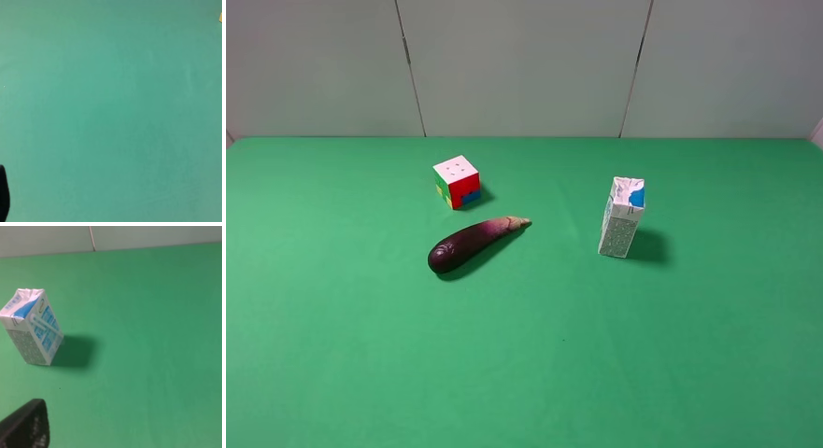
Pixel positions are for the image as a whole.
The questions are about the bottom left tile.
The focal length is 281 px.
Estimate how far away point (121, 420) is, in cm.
37.9
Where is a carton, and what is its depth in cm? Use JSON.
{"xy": [33, 329], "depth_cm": 39.1}
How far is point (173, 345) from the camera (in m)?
0.462
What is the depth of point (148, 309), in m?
0.521
